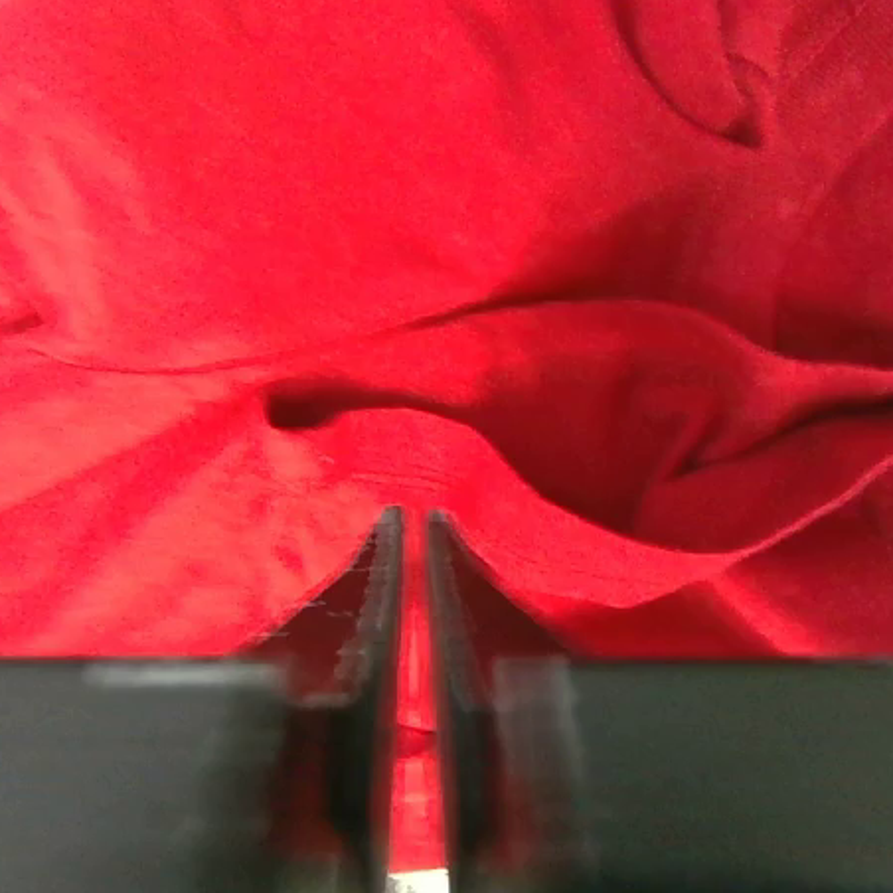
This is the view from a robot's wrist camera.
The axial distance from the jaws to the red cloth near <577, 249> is seven centimetres.
